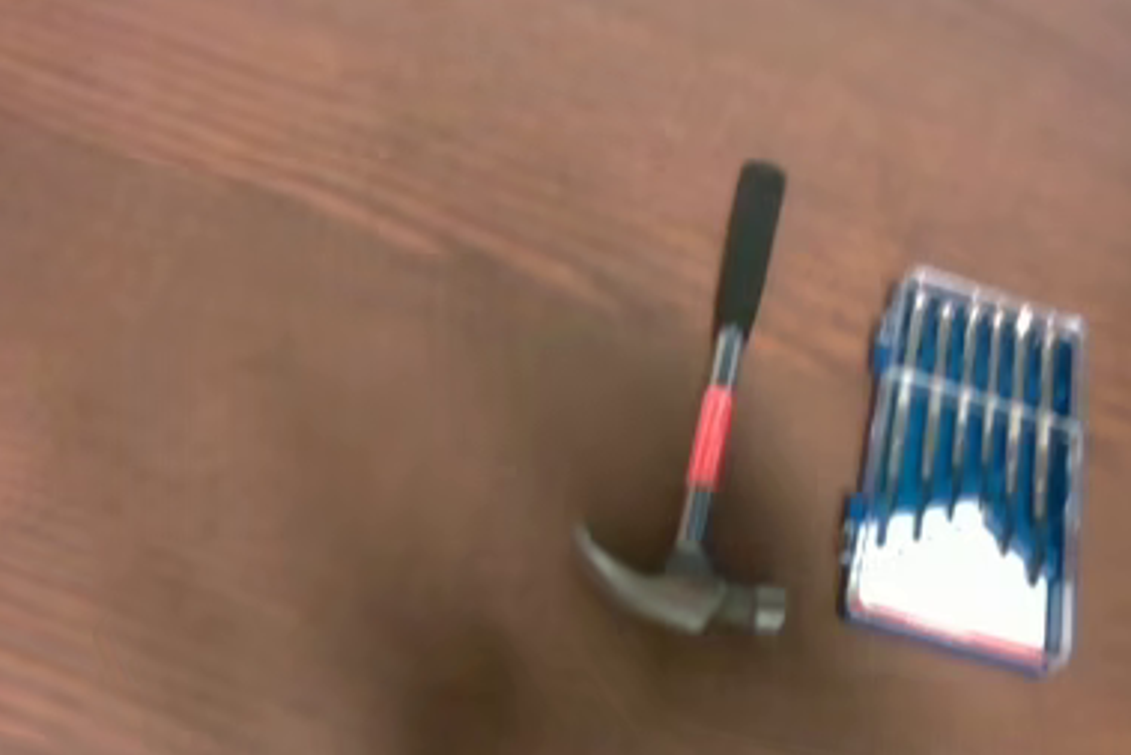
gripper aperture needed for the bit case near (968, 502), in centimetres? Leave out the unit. 7.2
